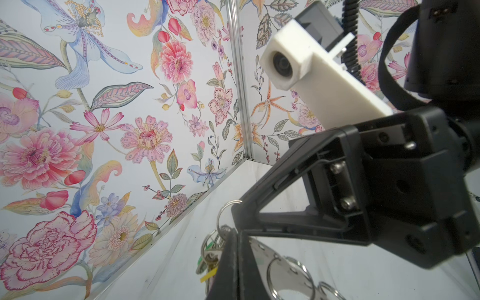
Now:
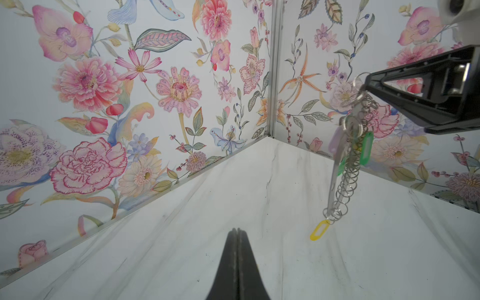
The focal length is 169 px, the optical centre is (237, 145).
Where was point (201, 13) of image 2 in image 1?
[160, 60]
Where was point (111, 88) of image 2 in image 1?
[68, 156]
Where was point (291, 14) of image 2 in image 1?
[248, 46]
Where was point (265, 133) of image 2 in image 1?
[244, 156]
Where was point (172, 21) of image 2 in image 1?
[130, 74]
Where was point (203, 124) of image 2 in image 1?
[179, 165]
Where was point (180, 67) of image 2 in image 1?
[145, 116]
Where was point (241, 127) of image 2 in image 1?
[218, 157]
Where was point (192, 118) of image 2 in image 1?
[165, 162]
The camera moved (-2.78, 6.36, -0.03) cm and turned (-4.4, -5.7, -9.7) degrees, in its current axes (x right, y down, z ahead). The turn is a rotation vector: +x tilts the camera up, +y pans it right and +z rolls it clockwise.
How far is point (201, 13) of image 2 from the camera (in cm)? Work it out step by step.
In image 1: (160, 60)
Lens distortion: small, but non-square pixels can throw off triangulation
Depth ≈ 51.7 cm
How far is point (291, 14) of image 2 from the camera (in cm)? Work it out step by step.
In image 1: (248, 46)
Lens distortion: small, but non-square pixels can throw off triangulation
Depth ≈ 69.7 cm
